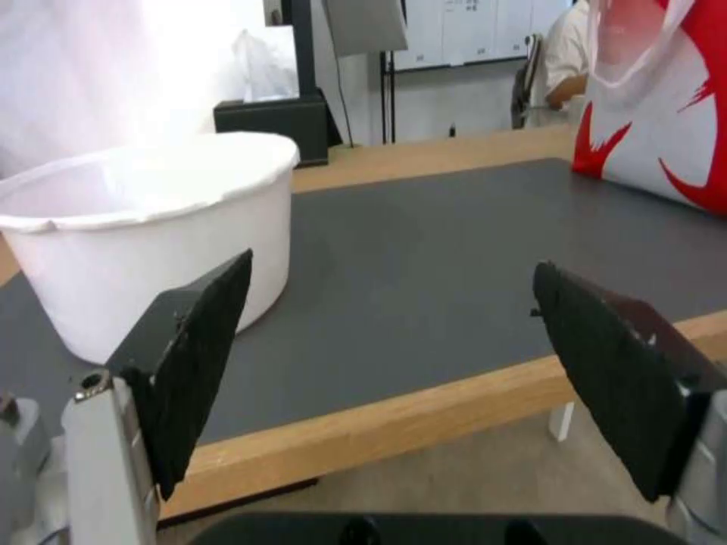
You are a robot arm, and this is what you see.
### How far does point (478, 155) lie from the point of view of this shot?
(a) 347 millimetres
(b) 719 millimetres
(b) 719 millimetres

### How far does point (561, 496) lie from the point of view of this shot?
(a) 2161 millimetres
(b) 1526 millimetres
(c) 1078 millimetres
(c) 1078 millimetres

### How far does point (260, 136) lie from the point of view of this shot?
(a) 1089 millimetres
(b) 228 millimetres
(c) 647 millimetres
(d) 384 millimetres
(d) 384 millimetres

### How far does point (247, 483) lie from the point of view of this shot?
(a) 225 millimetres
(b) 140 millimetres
(a) 225 millimetres

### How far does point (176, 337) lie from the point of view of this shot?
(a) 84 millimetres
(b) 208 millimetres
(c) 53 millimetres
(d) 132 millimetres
(a) 84 millimetres

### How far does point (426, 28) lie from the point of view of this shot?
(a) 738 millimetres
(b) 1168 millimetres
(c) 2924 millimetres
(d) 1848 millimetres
(c) 2924 millimetres

